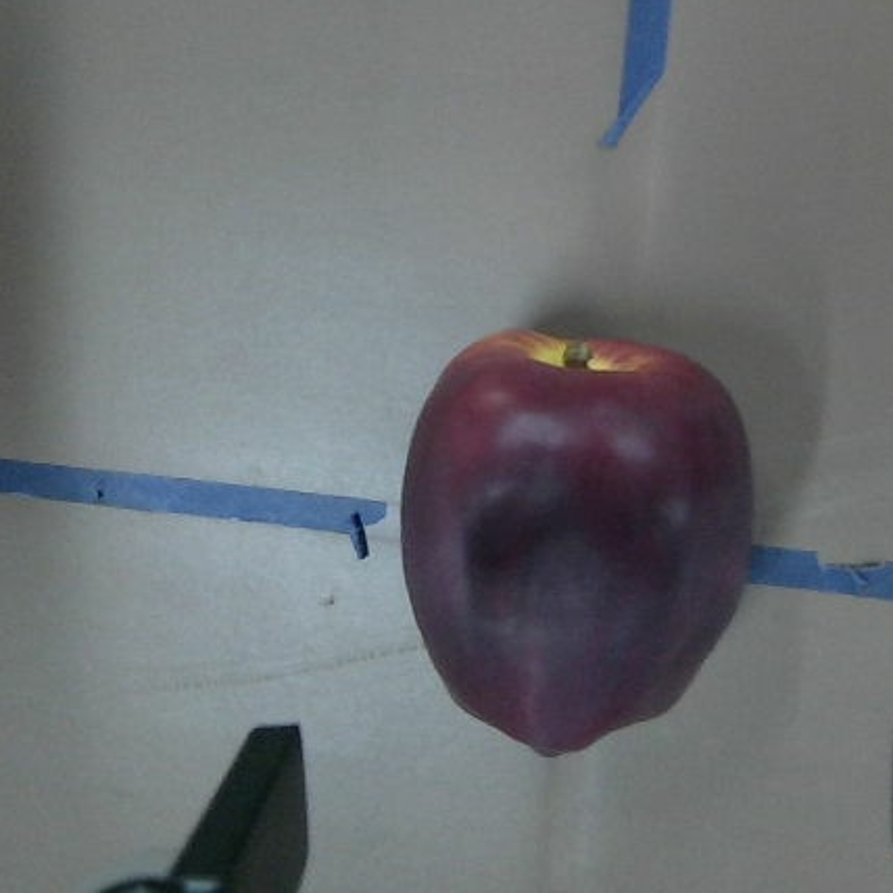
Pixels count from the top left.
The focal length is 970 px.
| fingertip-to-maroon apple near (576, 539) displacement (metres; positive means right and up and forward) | [-0.001, 0.027, 0.028] |
